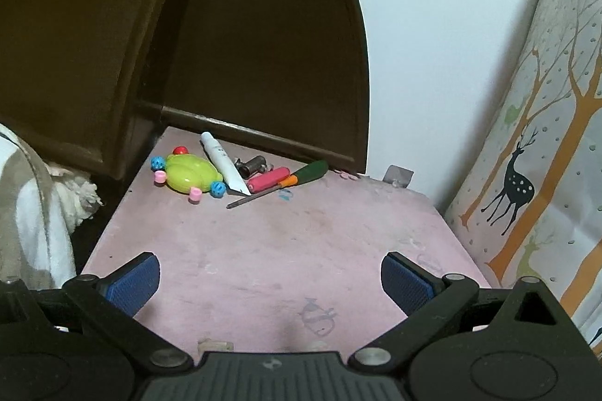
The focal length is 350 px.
### What's the minimum gripper opening that fits around the glossy lime-green toy at [187, 171]? Give it in inches. Tell me briefly.
The glossy lime-green toy at [187, 171]: about 2.3 inches.

### How far does the glossy lime-green toy at [187, 171] sit from the white tube at [216, 152]? Give it in inches. Answer in a sentence.
I get 3.0 inches.

### i need the depth for the glossy lime-green toy at [187, 171]
Give it in inches. Answer in a sentence.
It's about 14.9 inches away.

### How far away from the viewer does the white tube at [216, 152] sit? Give it in inches. Answer in a sentence.
Its depth is about 17.6 inches.

